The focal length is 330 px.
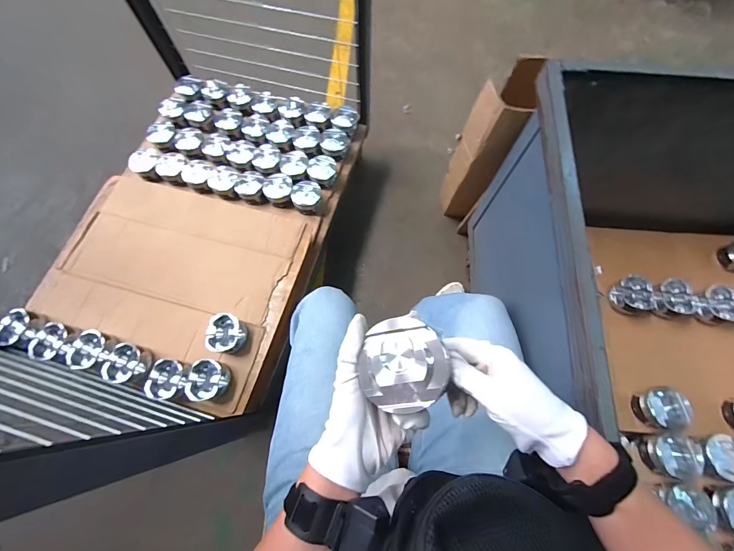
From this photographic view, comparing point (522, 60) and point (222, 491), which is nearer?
point (522, 60)

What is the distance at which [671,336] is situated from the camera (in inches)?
30.64

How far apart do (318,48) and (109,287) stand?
932 mm

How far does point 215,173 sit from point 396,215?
0.613 metres

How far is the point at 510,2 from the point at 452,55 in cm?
44.6

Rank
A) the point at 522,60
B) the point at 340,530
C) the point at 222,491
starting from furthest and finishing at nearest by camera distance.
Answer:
the point at 222,491
the point at 522,60
the point at 340,530

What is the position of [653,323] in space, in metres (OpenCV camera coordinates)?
(0.685, 0.115, 0.784)

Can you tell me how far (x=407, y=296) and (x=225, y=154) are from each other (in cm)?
74.2

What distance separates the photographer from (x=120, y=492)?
0.732m

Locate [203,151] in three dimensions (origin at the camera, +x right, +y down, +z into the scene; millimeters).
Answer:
(-506, -384, 1014)

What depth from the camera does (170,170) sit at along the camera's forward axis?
0.996 metres

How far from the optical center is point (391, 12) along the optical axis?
1388 mm

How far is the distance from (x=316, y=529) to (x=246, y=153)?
994 millimetres

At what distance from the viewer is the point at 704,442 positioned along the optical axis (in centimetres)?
65.2

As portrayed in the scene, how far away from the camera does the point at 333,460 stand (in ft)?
0.966

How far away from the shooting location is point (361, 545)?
0.264 m

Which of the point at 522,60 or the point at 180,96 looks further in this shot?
the point at 180,96

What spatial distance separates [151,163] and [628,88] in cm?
118.9

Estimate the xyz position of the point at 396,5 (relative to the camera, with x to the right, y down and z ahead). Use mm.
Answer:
(126, -1134, 1375)

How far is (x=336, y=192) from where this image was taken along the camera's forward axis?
3.341 ft

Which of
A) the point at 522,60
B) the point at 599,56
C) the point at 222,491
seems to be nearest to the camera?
the point at 522,60

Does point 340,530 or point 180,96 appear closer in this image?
point 340,530

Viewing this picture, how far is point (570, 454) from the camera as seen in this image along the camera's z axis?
0.264 meters
